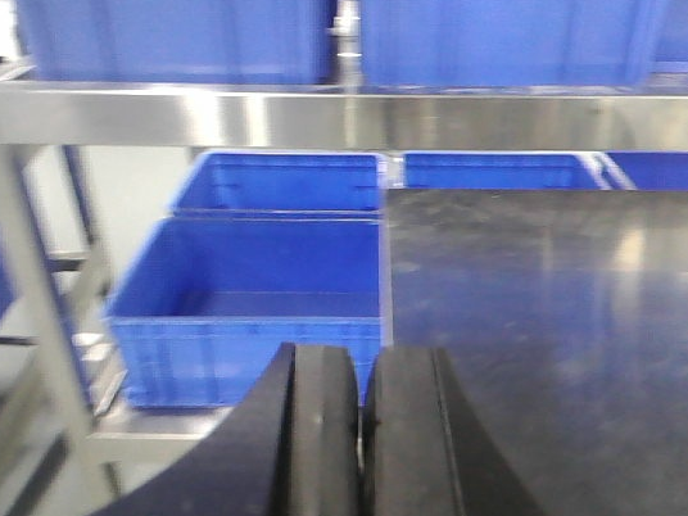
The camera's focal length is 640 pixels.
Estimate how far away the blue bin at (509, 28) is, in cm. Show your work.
Actual size ≈ 30.8 cm
Edges: (362, 28), (660, 28)
Size in pixels = 660 − 362 = 298 px
Depth = focal length × actual size ÷ size in pixels = 640 × 30.8 ÷ 298 = 66.1 cm
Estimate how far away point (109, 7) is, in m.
0.651
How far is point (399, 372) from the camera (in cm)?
10.5
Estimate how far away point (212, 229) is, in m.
1.193
